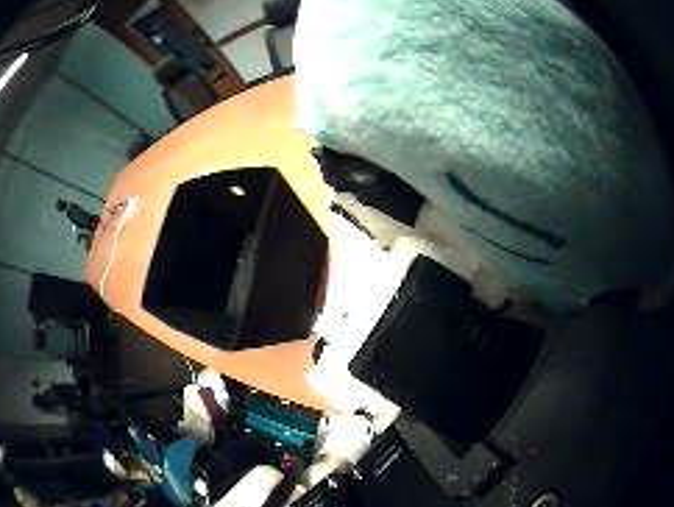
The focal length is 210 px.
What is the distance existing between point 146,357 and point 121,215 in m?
1.619

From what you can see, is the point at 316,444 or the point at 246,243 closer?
the point at 316,444

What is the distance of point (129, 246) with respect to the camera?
0.856 meters

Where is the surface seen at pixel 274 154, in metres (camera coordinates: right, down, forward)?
(-0.222, -0.378, 0.734)

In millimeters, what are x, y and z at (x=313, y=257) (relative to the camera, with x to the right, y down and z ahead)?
(-51, 9, 462)

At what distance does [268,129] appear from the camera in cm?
79.8

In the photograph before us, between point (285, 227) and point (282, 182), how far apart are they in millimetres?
71

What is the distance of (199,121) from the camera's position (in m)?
1.070

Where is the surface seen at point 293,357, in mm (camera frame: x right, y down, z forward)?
(-104, 264, 481)

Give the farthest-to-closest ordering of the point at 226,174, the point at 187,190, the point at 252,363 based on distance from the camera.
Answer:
the point at 252,363
the point at 187,190
the point at 226,174

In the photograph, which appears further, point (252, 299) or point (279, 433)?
point (279, 433)

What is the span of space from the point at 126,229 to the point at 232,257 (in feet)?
3.611

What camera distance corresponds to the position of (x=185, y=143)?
101.8 cm

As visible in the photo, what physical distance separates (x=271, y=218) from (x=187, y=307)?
347 mm

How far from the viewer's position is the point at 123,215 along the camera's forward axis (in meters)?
1.007

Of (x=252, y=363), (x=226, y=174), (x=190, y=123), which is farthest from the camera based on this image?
(x=190, y=123)

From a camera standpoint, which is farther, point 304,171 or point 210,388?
point 210,388

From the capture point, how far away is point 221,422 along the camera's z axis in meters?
0.839

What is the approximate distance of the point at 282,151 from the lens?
2.378 feet

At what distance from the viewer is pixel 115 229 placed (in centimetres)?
100.2

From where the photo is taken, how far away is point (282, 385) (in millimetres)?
462

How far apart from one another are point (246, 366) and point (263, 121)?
991mm

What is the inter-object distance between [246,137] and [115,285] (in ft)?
3.740
